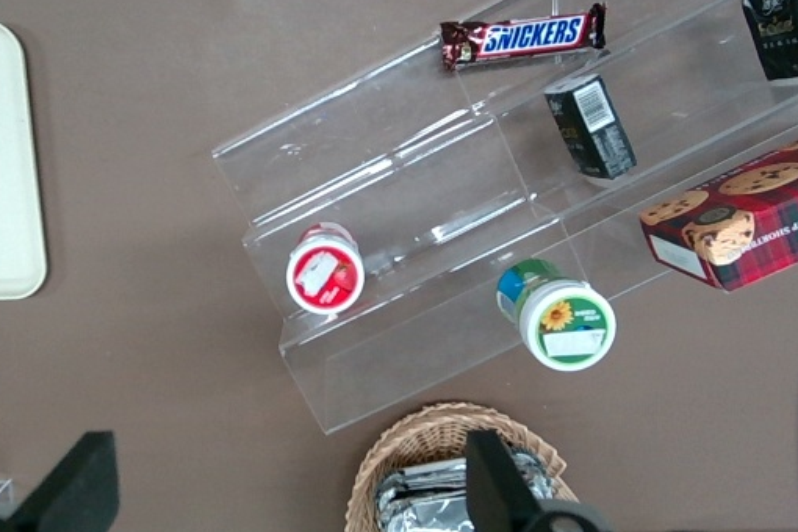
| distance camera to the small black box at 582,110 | 16.7 in |
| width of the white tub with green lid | 1.9 in |
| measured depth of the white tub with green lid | 13.9 in |
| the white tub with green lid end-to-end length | 3.2 in |
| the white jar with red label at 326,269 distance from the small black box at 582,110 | 8.1 in |
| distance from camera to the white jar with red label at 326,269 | 15.9 in |
